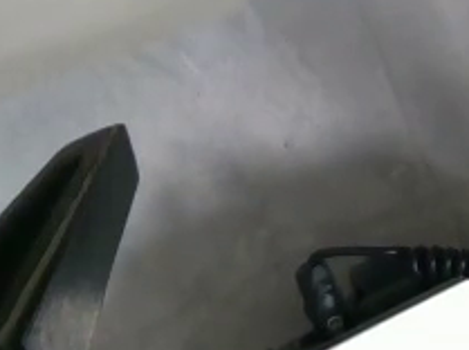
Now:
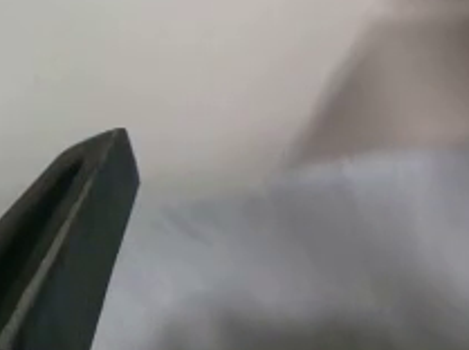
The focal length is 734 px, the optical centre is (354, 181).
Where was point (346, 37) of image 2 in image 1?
out of view
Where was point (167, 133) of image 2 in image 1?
out of view
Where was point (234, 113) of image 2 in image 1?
out of view
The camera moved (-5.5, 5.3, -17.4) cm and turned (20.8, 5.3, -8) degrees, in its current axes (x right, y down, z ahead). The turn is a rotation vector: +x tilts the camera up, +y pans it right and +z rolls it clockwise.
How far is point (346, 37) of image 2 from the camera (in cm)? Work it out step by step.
In image 1: out of view, so can't triangulate
Depth by eye ≈ 47.2 cm
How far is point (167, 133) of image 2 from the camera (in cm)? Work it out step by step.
In image 1: out of view, so can't triangulate
Depth by eye ≈ 53.6 cm
